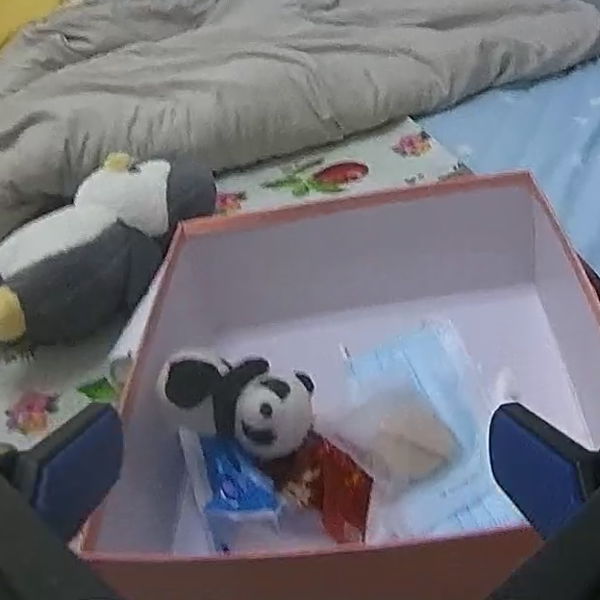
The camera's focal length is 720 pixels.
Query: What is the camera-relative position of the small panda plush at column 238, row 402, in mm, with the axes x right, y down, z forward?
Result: (-44, 101, 448)
